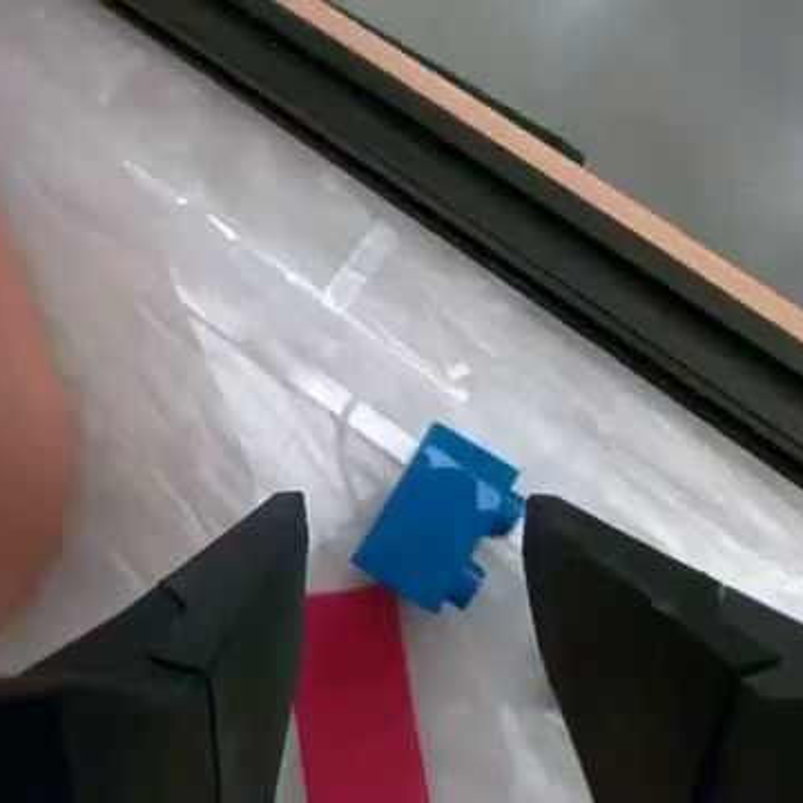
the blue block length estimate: 1.3 inches.
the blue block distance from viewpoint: 5.5 inches.
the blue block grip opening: 0.7 inches.
